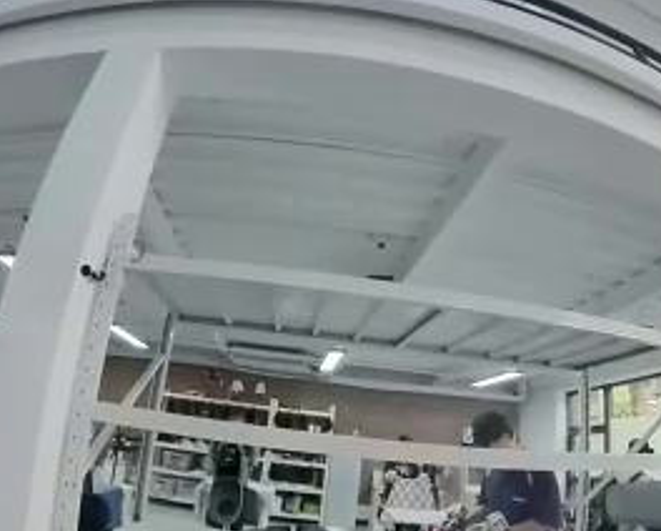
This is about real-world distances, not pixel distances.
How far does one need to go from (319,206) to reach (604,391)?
219.98 inches

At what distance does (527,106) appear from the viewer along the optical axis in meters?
1.368

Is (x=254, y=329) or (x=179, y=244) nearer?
(x=254, y=329)

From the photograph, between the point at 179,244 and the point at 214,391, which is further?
the point at 214,391

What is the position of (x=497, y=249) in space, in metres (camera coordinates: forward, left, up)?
(2.793, -1.245, 0.148)

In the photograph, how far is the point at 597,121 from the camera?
1355mm

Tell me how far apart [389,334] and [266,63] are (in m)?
1.104

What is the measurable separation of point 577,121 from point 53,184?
1.830 metres

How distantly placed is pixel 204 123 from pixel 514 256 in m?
2.374

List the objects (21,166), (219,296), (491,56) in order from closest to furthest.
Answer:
(219,296) < (491,56) < (21,166)

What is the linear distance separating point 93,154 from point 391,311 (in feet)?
3.392

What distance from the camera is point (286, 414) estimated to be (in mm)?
4824

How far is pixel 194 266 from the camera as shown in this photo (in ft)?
3.273

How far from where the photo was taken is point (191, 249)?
123.28 inches

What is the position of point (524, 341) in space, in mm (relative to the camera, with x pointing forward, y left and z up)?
(1374, -753, -270)

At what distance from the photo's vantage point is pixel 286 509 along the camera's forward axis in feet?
15.808

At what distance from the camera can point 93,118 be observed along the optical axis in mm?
1054

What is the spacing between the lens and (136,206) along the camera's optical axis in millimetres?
1171

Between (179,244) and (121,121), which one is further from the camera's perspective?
(179,244)

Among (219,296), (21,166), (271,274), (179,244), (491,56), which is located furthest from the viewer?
(179,244)

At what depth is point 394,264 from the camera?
3.141 meters

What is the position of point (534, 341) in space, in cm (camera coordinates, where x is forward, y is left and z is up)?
(135.7, -78.7, -26.6)

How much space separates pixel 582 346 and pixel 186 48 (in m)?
1.815
